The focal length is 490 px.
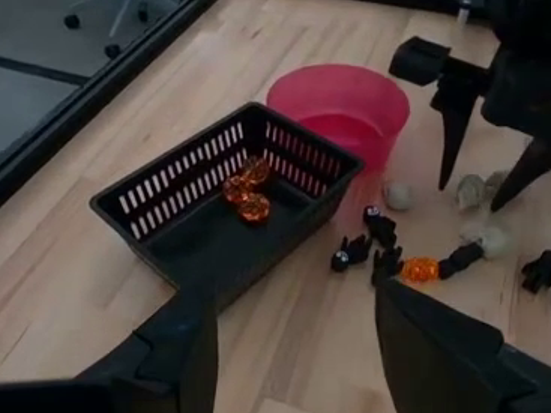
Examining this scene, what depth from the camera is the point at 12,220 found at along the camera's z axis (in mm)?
368

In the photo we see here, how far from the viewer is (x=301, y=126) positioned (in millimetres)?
363

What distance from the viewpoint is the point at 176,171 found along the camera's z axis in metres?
0.354

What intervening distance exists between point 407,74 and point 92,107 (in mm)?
290

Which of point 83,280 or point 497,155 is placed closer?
point 83,280

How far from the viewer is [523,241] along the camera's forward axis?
13.85 inches

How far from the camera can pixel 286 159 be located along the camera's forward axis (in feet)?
1.262

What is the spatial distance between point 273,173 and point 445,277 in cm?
15.4

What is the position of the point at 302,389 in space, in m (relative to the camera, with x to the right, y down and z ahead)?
(0.016, 0.105, 0.276)

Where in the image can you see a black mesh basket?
[224, 203]

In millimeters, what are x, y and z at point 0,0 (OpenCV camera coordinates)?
(-1433, -1073, 2559)

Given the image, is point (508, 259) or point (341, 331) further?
point (508, 259)

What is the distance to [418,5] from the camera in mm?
617

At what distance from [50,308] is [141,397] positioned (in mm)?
296

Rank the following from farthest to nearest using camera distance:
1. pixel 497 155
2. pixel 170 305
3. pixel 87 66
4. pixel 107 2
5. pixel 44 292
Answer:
pixel 107 2, pixel 87 66, pixel 497 155, pixel 44 292, pixel 170 305

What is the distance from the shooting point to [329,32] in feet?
1.892

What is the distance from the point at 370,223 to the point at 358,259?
0.033 metres

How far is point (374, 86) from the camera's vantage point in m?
0.428
